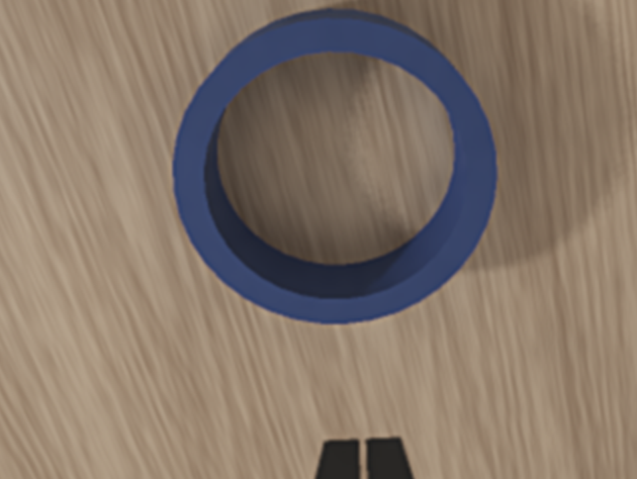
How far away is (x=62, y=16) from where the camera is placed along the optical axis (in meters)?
0.210

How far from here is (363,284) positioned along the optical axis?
0.226 metres

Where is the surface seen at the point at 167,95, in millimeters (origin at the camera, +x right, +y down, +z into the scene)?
(-46, -45, 219)

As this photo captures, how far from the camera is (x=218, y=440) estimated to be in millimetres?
273

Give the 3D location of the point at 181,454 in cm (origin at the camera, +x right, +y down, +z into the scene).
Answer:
(-5.1, 7.9, 27.6)

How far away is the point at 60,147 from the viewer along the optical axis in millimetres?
227

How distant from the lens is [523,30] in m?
0.207

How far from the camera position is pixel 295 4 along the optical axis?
0.206 metres

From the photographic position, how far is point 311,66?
0.700 feet

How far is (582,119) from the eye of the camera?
21.8 centimetres

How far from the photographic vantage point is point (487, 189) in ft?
0.666
